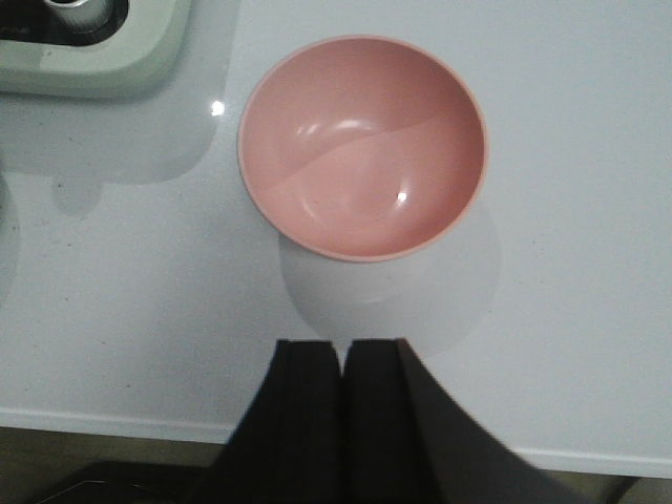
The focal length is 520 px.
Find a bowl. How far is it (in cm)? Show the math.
Location: (362, 149)
Endpoints: (238, 148), (485, 148)
Size in pixels = 485 - 238 = 247 px
Actual size ≈ 13.9 cm
Distance from the camera = focal length · actual size / size in pixels = 520 · 13.9 / 247 = 29.3 cm
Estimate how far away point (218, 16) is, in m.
0.373
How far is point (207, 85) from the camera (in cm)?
35.6
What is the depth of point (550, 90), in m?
0.358
